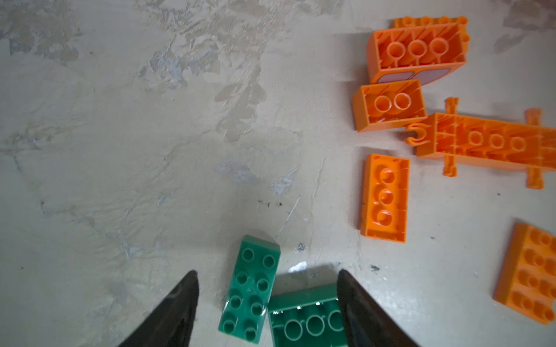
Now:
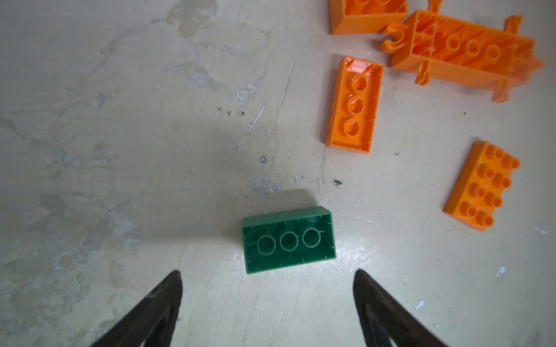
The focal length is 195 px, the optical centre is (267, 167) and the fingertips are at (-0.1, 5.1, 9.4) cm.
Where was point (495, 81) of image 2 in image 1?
[526, 168]
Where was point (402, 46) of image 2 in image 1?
[425, 142]
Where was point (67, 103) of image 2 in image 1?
[135, 202]
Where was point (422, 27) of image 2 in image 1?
[442, 124]
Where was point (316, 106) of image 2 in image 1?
[348, 194]
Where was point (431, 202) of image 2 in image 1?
[478, 288]
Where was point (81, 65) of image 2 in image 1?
[148, 170]
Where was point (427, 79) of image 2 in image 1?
[455, 172]
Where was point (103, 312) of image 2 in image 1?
out of view
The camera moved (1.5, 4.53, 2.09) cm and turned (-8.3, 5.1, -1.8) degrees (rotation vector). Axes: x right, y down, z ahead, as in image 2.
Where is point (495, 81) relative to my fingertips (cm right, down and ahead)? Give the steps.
In image 1: (526, 168)
Lens distortion: small, but non-square pixels can throw off triangulation
Estimated depth: about 14.9 cm
Right of the camera: about 17.6 cm
Down from the camera: about -6.1 cm
From the fingertips = (right, down, depth) - fingertips = (17.6, -6.1, 14.9) - (-0.1, 5.1, 9.4) = (17.7, -11.2, 5.5) cm
Between the fingers? no
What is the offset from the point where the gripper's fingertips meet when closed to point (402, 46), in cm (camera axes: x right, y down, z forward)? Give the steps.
In image 1: (425, 142)
Lens distortion: small
With the camera's turn undone = (425, 142) rotated by (8.3, -5.1, 1.8) degrees = (403, 120)
Parallax in y = 120 - 46 = 74 px
Pixels from centre = 120 - 167 = -47 px
Depth = (focal length * move down - pixels from centre * move ahead) / parallax = (195 * 4.53 - (-47) * 2.09) / 74 = (883.35 - (-98.23)) / 74 = 981.58 / 74 = 13.3 cm
Right of the camera: about 9.3 cm
Down from the camera: about -7.8 cm
From the fingertips = (right, down, depth) - fingertips = (9.3, -7.8, 13.3) - (-0.1, 5.1, 9.4) = (9.4, -12.9, 3.9) cm
Between the fingers? no
